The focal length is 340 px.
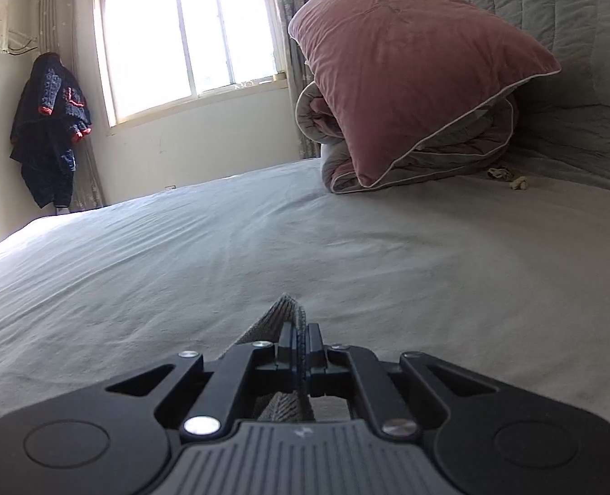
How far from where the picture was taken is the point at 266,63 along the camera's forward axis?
86.32 inches

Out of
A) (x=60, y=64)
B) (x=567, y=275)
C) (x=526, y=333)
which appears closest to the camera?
(x=526, y=333)

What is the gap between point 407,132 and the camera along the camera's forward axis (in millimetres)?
491

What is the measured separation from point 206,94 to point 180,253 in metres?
2.01

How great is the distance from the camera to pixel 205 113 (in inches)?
84.90

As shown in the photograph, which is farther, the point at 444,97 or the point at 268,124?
the point at 268,124

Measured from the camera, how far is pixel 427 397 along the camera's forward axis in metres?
0.07

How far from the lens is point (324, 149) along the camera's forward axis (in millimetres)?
782

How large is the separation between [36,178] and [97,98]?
2.553ft

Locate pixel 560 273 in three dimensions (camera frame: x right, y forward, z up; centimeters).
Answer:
(24.2, 25.0, -2.4)

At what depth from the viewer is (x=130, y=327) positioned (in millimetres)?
326

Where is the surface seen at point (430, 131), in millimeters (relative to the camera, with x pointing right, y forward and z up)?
(199, 484, 183)

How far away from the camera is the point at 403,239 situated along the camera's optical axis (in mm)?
402

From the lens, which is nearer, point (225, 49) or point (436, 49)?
point (436, 49)

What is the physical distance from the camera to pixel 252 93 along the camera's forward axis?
83.62 inches

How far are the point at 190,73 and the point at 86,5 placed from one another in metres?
1.19

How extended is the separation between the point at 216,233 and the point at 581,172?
2.251 feet

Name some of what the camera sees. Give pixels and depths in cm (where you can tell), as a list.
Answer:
- bright window (185, 33)
- folded grey quilt (456, 151): 64.1 cm
- dark coat (49, 128): 169.8 cm
- grey garment (285, 314)
- grey padded headboard (592, 38)
- pink pillow (407, 69): 45.3 cm
